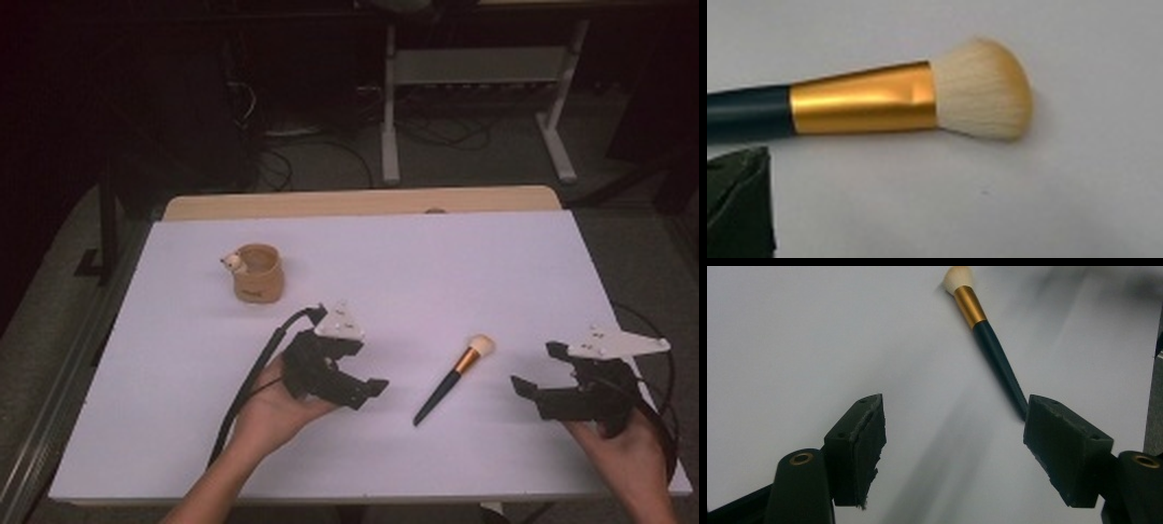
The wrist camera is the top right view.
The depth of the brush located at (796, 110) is 18.7 cm.
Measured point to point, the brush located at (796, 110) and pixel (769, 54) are 4.3 cm apart.
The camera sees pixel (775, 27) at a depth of 22.8 cm.
